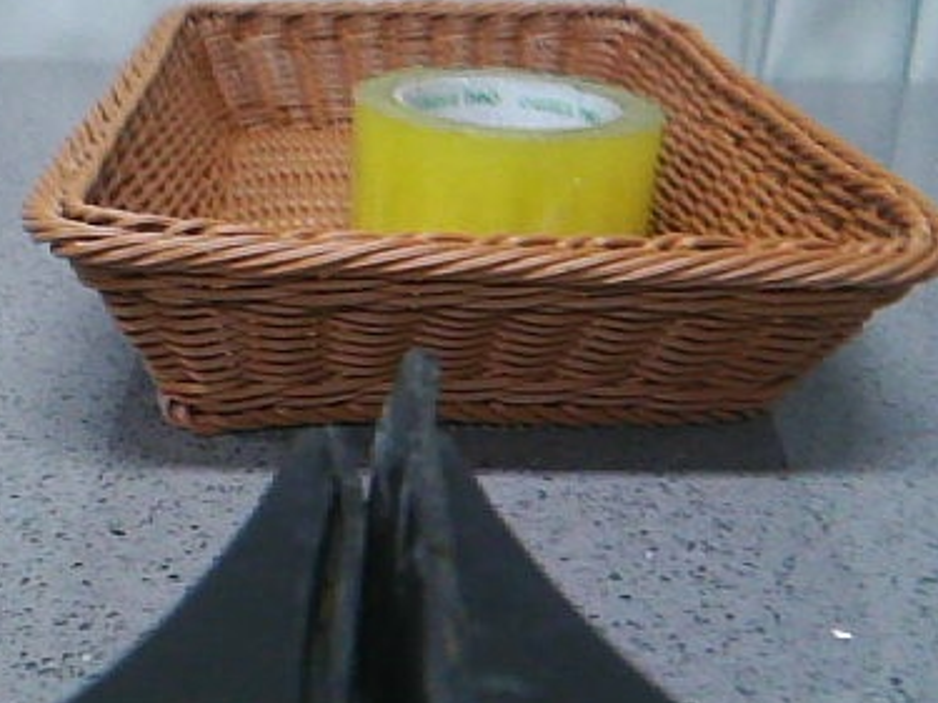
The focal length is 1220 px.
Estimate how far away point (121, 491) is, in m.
0.313
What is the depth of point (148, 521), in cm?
30.0
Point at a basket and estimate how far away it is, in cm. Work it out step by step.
Position in the image: (336, 326)
Edge pixels: (23, 222), (928, 202)
Span in pixels = sqrt((928 - 23)^2 + (222 - 202)^2) = 905 px
True span ≈ 24.0 cm
Distance from the camera = focal length * true span / span in pixels = 1220 * 24.0 / 905 = 32.4 cm
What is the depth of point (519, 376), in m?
0.328
